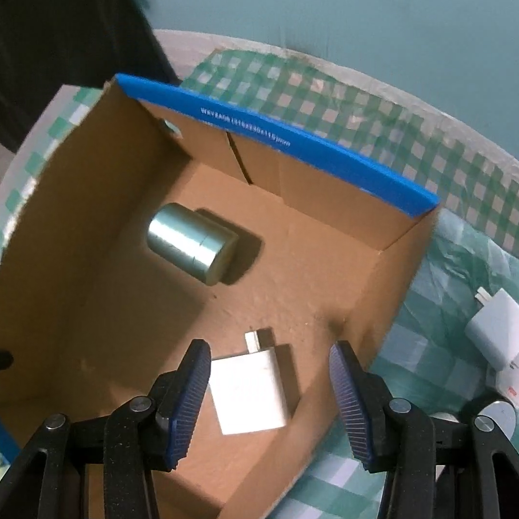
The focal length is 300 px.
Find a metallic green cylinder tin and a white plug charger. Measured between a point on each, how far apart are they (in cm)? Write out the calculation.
Metallic green cylinder tin: at (190, 241), depth: about 20.5 cm
White plug charger: at (249, 389), depth: about 19.8 cm
Difference across the image: about 11.2 cm
Depth difference = 20.5 - 19.8 = 0.7 cm
Total distance = sqrt(difference across the image^2 + depth difference^2) = sqrt(11.2^2 + 0.7^2) = 11.2 cm
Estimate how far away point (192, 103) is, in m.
0.155
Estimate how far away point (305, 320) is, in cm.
23.0
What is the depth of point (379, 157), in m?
0.573
